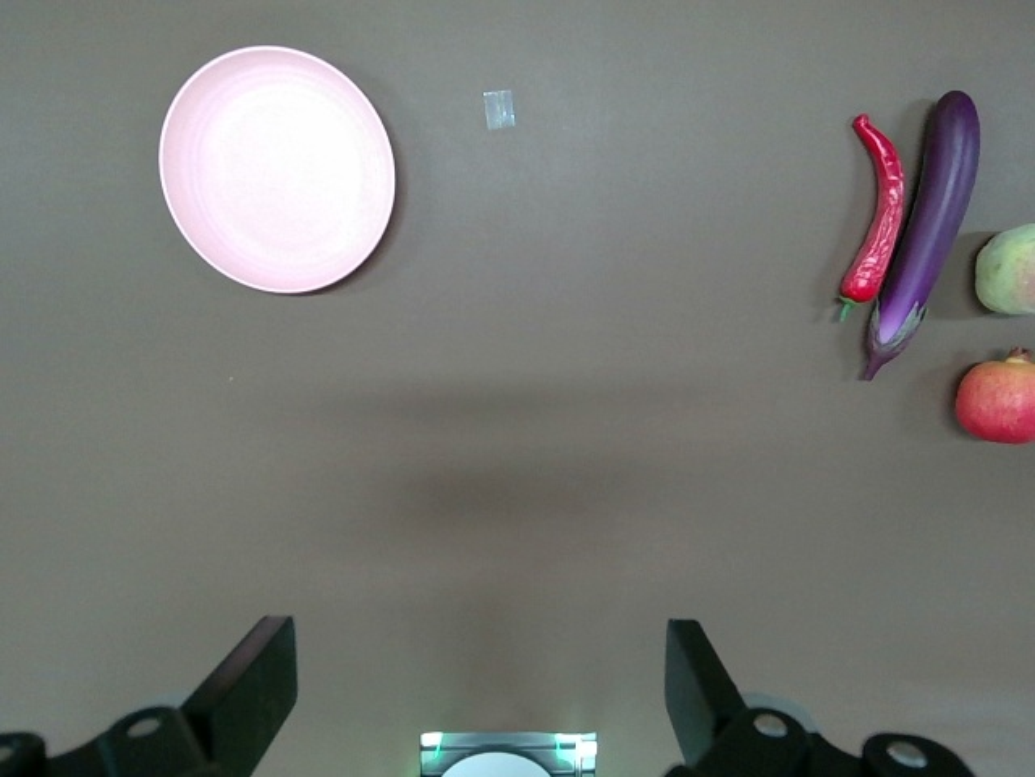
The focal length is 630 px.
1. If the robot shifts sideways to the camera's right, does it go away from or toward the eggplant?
toward
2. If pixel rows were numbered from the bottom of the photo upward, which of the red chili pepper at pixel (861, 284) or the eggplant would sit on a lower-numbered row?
the red chili pepper
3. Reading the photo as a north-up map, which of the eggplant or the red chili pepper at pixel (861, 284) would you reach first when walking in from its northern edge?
the eggplant
